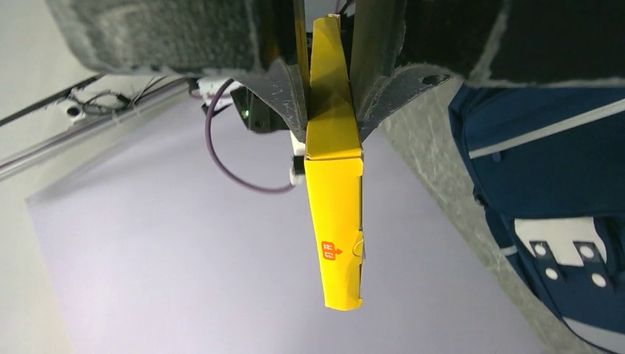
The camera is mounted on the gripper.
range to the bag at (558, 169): 34.5 centimetres
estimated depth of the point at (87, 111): 67.1 centimetres
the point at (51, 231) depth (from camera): 70.4 centimetres
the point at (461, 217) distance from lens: 72.1 centimetres
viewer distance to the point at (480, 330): 71.7 centimetres
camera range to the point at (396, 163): 82.4 centimetres
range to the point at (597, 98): 28.3 centimetres
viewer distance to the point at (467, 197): 66.0 centimetres
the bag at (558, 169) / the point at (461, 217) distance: 39.6 centimetres
